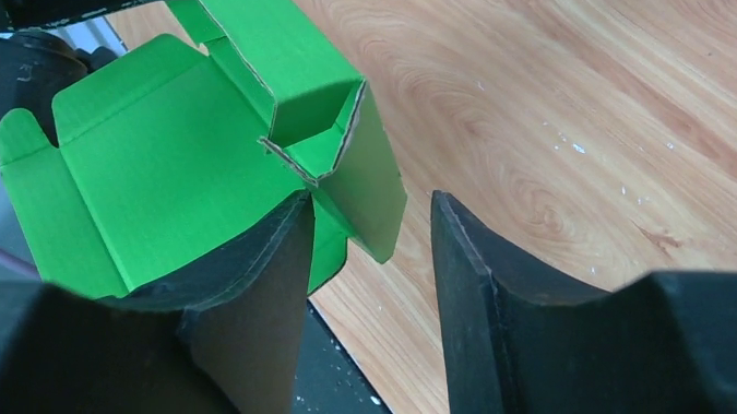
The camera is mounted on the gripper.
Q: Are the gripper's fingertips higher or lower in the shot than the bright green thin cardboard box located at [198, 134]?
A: lower
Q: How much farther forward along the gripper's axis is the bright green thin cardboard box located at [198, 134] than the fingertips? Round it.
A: approximately 2 in
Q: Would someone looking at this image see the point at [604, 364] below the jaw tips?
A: yes
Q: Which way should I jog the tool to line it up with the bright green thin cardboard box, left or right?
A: left
